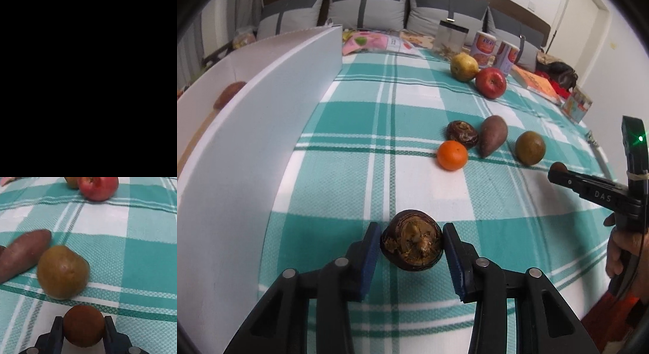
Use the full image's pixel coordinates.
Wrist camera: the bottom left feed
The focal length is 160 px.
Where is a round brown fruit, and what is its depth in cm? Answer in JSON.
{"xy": [83, 326], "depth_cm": 10.9}
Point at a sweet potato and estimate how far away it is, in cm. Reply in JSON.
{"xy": [21, 258], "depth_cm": 16.1}
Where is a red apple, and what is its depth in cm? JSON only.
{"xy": [98, 181], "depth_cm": 20.9}
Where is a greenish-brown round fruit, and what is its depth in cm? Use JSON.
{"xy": [63, 276], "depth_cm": 12.7}
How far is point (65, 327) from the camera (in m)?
0.112
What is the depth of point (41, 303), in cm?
15.7
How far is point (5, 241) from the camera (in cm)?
22.4
